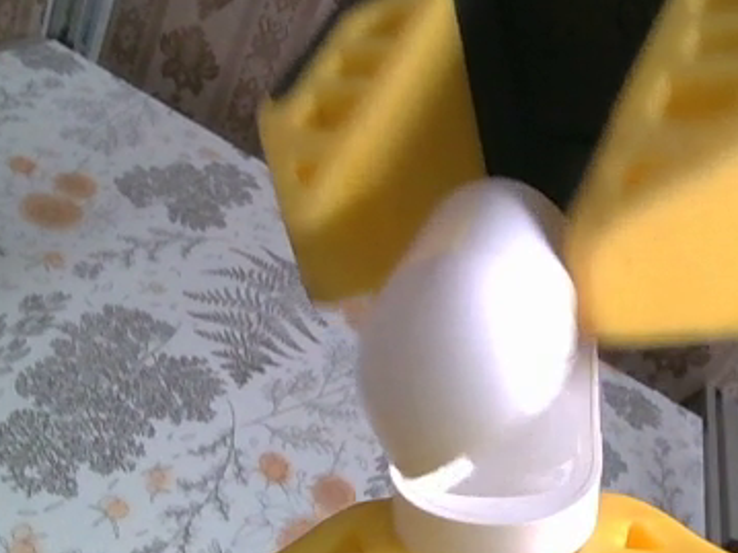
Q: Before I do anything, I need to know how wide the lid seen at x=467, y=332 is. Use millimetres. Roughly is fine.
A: 20 millimetres
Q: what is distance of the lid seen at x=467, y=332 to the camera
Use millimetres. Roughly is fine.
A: 72 millimetres
